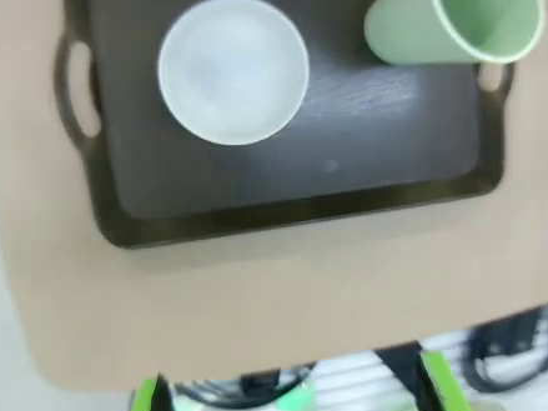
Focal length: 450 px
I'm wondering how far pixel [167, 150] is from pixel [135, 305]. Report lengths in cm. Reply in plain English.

I'd say 15.3 centimetres.

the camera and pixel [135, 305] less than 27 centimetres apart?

no

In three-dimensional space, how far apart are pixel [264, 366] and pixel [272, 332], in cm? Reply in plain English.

Roughly 4.2 centimetres in a straight line.

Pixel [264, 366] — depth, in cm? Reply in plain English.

Looks like 46.8 centimetres.

